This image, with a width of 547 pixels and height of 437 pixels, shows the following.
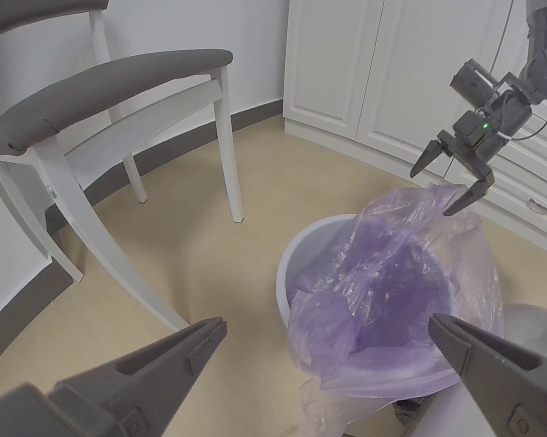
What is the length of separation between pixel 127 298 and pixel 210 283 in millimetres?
212

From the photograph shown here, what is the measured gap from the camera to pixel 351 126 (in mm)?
824

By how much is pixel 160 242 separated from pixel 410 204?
616mm

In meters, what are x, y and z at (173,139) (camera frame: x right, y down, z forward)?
(-0.434, -0.328, 0.882)

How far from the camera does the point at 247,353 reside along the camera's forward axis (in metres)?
0.39

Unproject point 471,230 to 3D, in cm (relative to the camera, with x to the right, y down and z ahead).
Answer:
(26.6, 1.9, 22.0)

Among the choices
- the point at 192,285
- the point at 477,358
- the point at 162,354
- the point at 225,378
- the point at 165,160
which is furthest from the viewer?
the point at 165,160

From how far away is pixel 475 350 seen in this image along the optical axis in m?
0.04

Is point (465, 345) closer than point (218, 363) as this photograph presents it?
Yes

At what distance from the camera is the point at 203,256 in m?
0.57

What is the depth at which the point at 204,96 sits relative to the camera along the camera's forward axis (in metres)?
0.35

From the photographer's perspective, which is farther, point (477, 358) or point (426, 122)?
point (426, 122)

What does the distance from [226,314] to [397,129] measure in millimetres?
823

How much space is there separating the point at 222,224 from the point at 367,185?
543 millimetres

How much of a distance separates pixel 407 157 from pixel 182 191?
85.2 centimetres

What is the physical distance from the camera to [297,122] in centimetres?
101.0

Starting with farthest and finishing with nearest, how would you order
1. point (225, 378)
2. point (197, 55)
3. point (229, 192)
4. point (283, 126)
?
point (283, 126), point (229, 192), point (225, 378), point (197, 55)

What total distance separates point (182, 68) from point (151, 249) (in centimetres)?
48.4

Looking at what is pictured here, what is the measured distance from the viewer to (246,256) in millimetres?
562

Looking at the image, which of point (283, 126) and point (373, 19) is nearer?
point (373, 19)

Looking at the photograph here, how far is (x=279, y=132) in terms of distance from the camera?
1113 millimetres

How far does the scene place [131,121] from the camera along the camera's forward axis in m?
0.23

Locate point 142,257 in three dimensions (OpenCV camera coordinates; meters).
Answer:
(-0.358, 0.104, 0.564)
